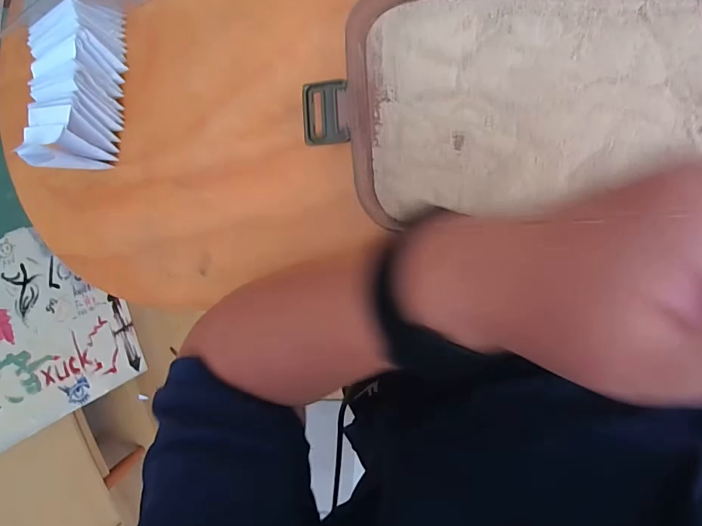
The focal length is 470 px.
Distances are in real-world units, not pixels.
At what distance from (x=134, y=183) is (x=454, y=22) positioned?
290 mm

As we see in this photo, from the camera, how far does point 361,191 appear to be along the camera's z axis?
289mm

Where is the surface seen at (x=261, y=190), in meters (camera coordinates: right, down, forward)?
(-0.067, -0.052, 0.337)

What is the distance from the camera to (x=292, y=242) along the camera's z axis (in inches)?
13.53

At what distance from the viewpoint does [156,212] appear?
36.5 cm

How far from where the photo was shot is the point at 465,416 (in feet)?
0.975

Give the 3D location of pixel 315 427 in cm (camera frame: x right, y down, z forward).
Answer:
(-3.4, 14.0, 38.1)

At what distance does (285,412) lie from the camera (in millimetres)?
281

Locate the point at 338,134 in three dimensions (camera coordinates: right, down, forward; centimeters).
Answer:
(-0.9, -7.9, 28.1)

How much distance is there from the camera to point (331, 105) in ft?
0.913

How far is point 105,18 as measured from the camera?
12.80 inches

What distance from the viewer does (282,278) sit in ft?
0.845

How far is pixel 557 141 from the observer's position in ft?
0.868
